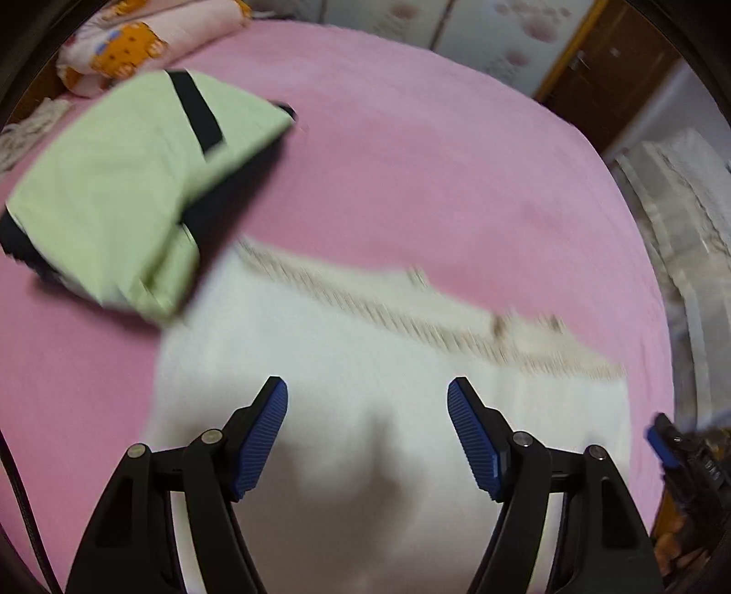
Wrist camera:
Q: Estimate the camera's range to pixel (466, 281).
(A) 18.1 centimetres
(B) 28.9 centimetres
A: B
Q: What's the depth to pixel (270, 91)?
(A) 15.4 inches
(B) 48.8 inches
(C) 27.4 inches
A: A
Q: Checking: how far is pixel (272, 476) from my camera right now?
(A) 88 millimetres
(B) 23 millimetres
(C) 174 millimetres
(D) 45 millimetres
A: C
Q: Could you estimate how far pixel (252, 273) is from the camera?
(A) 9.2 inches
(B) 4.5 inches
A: A
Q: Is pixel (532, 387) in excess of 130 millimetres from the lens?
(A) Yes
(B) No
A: A
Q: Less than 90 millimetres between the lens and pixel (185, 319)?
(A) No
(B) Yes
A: A
